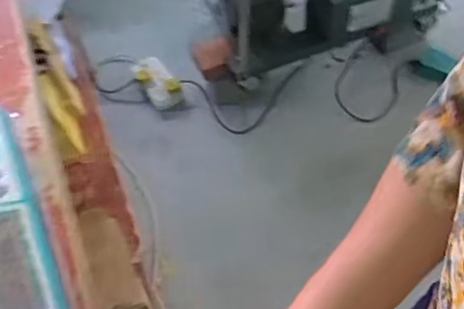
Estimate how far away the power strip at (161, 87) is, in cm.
173.3
